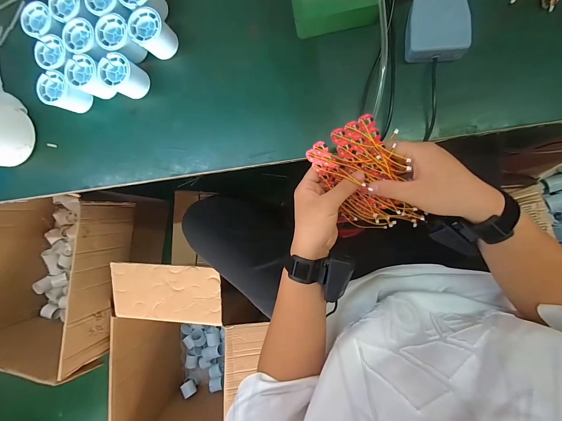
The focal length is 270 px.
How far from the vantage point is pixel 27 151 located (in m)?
0.50

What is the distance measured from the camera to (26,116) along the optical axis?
1.650ft

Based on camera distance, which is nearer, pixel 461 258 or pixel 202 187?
pixel 461 258

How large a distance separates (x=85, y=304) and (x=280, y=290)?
825mm

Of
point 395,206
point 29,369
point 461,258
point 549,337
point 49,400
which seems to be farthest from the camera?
point 49,400

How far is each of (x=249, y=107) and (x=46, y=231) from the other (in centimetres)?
115.9

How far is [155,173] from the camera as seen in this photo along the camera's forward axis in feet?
1.56

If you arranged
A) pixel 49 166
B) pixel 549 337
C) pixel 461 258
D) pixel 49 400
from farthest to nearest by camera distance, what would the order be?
pixel 49 400
pixel 49 166
pixel 461 258
pixel 549 337

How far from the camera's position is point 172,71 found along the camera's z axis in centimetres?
46.0

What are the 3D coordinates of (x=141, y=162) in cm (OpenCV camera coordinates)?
(-24.1, -8.5, 47.9)

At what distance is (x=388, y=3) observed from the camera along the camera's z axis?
35.9 cm

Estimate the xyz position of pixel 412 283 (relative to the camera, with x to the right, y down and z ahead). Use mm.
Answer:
(217, 119, 435)

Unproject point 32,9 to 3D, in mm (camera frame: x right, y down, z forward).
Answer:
(-404, -329, 448)

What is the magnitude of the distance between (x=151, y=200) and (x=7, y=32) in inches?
25.21

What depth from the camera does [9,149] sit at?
0.47m

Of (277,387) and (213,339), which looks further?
(213,339)

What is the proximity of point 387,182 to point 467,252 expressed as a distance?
0.14 meters

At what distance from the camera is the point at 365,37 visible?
394 millimetres

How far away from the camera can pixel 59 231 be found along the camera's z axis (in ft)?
3.78

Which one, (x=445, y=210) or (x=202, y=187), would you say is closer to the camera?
(x=445, y=210)

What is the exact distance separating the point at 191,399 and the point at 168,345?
0.28m

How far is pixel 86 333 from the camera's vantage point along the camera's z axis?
91.5 cm

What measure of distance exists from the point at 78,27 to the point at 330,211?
491mm
